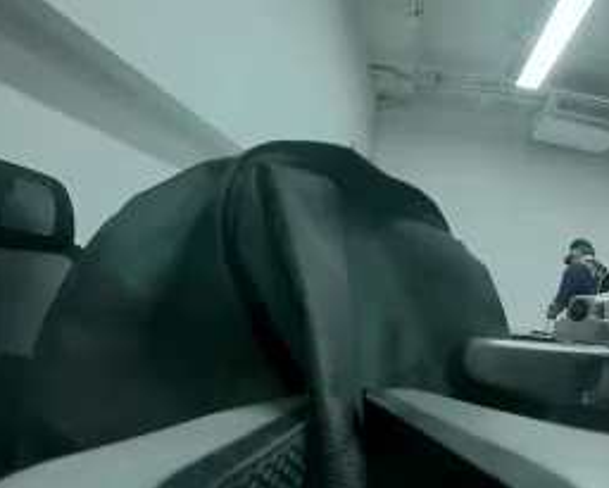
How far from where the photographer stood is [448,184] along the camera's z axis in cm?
408.0

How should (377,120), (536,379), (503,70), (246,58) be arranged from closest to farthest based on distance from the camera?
(536,379) → (246,58) → (503,70) → (377,120)

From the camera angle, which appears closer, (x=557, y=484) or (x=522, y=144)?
(x=557, y=484)

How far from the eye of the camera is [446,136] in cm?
415.0

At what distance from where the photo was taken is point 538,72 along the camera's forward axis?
2454 millimetres

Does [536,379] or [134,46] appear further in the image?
[134,46]

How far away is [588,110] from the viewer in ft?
10.071

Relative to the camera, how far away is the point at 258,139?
5.425ft

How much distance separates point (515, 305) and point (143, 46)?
13.890 feet

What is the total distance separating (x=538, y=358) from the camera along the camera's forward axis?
166 millimetres

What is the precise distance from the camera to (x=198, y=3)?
104.3 centimetres

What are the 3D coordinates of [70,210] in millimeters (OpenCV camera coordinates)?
(-576, -76, 803)

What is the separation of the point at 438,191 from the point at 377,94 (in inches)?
57.19

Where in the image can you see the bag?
[165, 305]

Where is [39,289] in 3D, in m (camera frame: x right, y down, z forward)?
(-0.666, 0.120, 0.801)

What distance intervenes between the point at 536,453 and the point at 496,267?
4.357 meters

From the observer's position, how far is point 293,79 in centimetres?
190.9

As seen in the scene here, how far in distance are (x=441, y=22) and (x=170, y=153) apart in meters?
2.937
